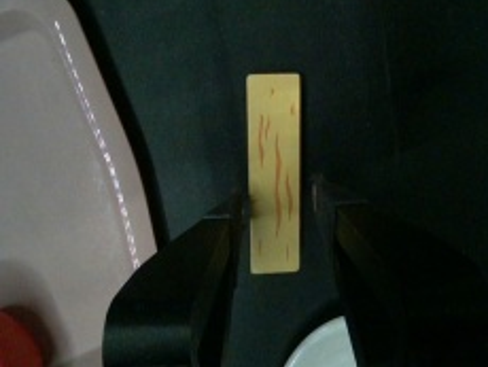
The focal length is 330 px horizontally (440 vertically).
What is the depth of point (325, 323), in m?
0.18
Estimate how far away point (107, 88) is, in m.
0.17
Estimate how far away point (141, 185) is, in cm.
17.4
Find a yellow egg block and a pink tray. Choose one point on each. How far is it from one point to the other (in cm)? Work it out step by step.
Yellow egg block: at (276, 175), depth ≈ 17.1 cm
Pink tray: at (75, 153), depth ≈ 17.3 cm
Gap in the image plane ≈ 10.6 cm
Depth gap = 17.3 − 17.1 = 0.2 cm
Distance = √(gap in the image plane² + depth gap²) = √(10.6² + 0.2²) = 10.6 cm
